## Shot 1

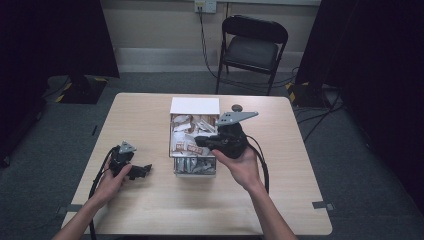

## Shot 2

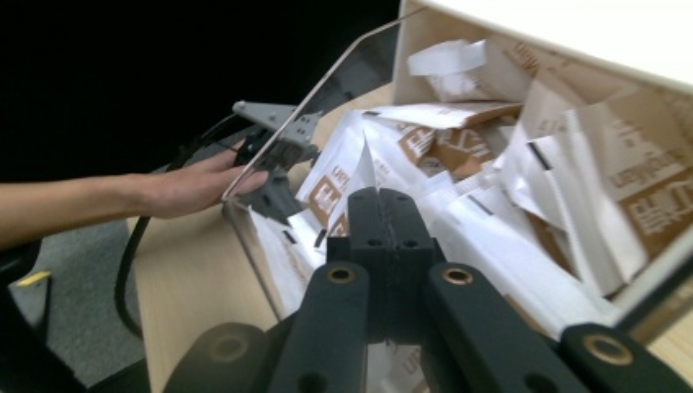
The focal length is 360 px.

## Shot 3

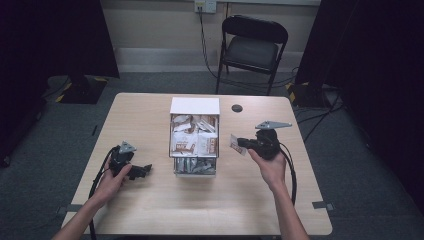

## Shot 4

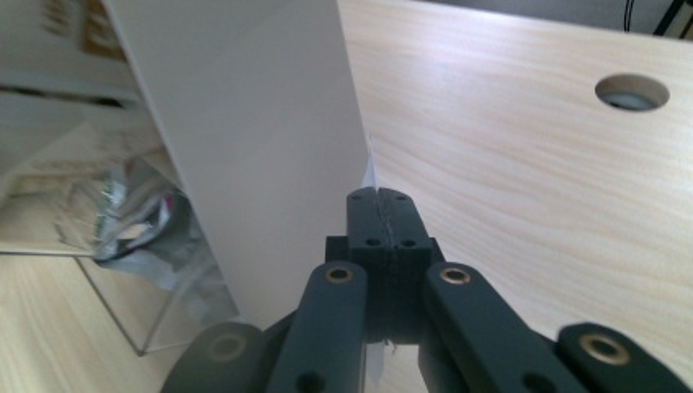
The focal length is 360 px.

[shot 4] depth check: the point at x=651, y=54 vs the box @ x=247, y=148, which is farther point at x=651, y=54
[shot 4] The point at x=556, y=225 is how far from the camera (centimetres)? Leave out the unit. 23.3
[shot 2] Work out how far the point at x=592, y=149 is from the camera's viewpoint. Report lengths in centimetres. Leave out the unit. 10.5
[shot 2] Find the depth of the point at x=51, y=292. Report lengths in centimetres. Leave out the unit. 131.0
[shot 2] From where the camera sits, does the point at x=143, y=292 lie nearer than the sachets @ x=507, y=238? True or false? False
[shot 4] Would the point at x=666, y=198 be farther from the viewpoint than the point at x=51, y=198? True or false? False
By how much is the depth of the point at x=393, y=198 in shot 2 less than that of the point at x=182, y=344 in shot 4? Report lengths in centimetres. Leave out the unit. 13.5
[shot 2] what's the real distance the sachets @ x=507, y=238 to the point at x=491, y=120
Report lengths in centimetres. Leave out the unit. 6.0
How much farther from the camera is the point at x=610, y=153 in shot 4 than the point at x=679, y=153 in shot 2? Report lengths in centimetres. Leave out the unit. 14.1
